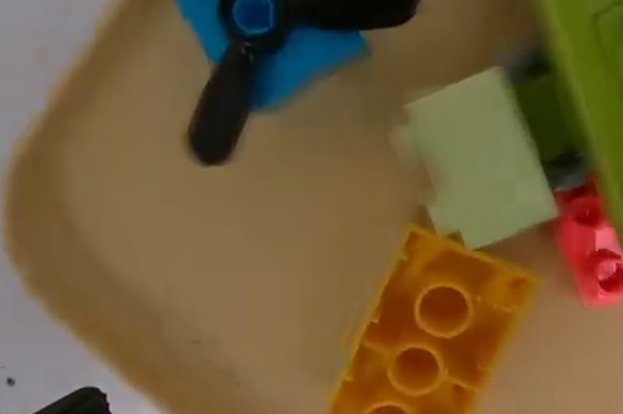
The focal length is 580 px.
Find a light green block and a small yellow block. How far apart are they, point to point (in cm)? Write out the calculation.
Light green block: at (467, 134), depth: about 11.7 cm
Small yellow block: at (451, 303), depth: about 13.5 cm
Difference across the image: about 3.7 cm
Depth difference = 13.5 - 11.7 = 1.8 cm
Straight-line distance = sqrt(difference across the image^2 + depth difference^2) = sqrt(3.7^2 + 1.8^2) = 4.1 cm
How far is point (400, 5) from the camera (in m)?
0.12
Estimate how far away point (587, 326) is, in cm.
15.4
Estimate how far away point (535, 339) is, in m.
0.16
